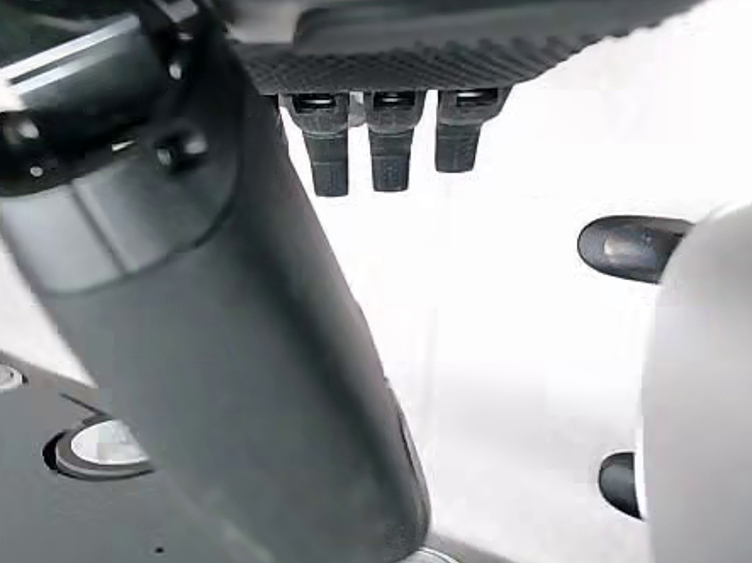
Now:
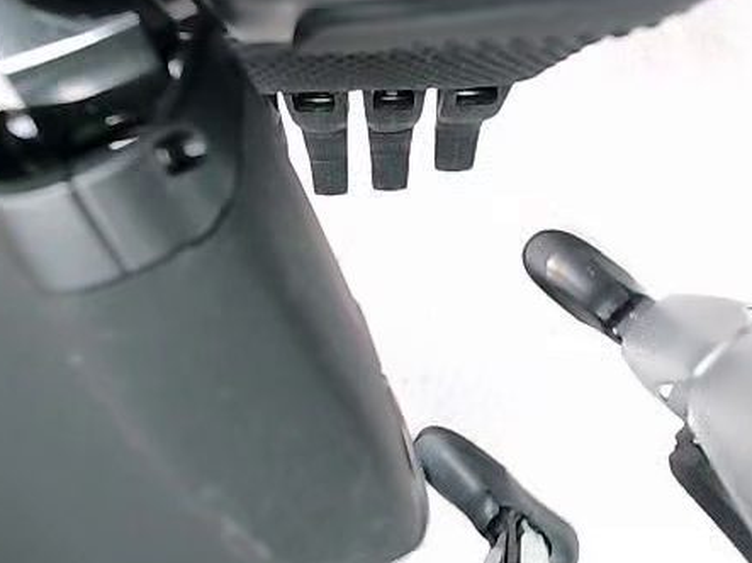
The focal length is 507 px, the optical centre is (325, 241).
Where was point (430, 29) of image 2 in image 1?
on the gripper
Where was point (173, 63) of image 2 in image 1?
on the gripper
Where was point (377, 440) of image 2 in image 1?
on the gripper
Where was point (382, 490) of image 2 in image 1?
on the gripper
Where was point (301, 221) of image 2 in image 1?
on the gripper
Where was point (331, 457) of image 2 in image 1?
on the gripper
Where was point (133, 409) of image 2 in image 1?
on the gripper
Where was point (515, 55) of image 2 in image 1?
on the gripper
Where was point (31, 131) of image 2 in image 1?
on the gripper
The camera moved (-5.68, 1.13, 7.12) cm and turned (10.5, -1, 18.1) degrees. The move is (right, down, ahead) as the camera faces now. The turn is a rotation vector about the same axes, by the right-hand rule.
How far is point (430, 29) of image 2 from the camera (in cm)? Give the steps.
Match in image 1: it moves with the camera, so can't triangulate
Depth: about 6.8 cm
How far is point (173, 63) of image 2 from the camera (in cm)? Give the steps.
Match in image 1: it moves with the camera, so can't triangulate
Depth: about 5.8 cm
